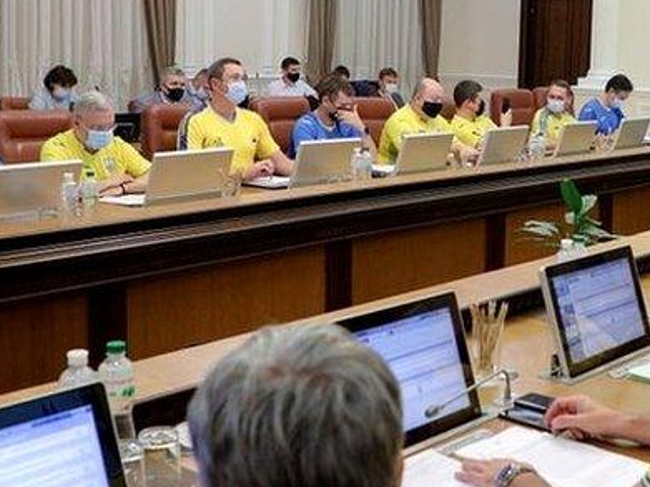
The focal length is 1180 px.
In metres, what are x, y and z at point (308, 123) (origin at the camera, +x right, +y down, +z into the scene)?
(-0.08, -0.63, 6.30)

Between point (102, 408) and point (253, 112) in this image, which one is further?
point (253, 112)

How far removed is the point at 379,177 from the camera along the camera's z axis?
17.3 ft

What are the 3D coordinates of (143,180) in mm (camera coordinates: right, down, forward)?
(-730, -257, 4992)

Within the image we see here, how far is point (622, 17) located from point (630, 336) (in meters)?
7.76

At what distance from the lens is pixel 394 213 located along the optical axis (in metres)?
4.46

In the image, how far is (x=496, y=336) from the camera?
7.78 ft

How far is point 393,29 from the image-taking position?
469 inches

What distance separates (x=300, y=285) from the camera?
4.21 meters

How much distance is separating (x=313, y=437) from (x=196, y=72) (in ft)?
30.8

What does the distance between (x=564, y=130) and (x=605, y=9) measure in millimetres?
4360

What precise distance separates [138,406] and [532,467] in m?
0.71

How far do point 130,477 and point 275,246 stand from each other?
2.22 m

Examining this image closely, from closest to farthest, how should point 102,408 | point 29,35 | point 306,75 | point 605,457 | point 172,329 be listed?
point 102,408
point 605,457
point 172,329
point 29,35
point 306,75

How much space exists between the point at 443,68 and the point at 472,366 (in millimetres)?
10605

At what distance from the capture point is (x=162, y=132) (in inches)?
262

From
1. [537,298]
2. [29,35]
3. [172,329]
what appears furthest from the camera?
[29,35]

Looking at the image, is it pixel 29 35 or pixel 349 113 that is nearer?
pixel 349 113

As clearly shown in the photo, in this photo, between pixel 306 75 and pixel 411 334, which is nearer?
pixel 411 334

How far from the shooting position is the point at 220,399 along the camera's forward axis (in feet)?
3.11

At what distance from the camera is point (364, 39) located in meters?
11.6

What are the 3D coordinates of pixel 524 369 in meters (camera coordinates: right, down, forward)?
(0.42, 0.27, 2.49)

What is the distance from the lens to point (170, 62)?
390 inches
